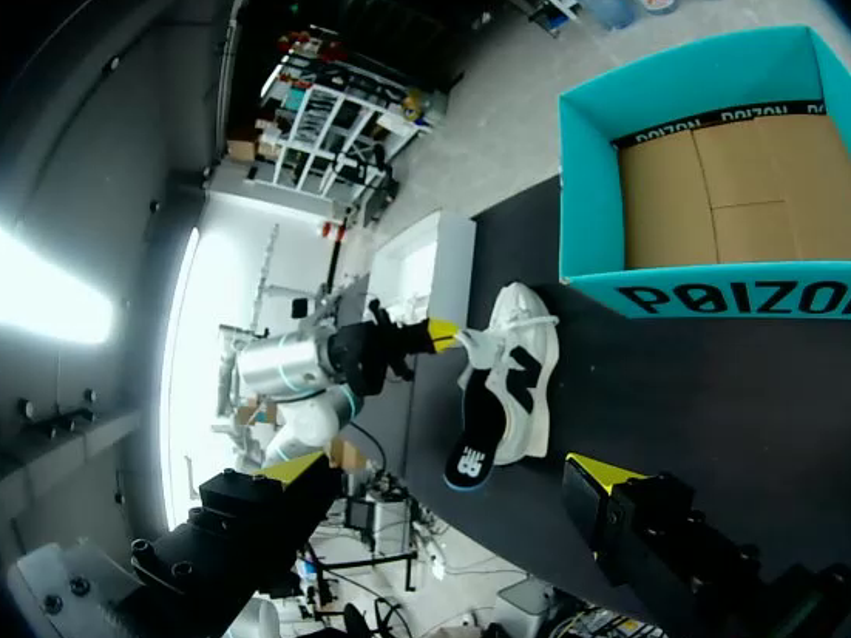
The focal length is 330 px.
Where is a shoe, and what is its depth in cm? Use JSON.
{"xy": [513, 357], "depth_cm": 45.6}
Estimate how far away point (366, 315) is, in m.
0.944
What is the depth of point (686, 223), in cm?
31.8
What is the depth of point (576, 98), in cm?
32.6
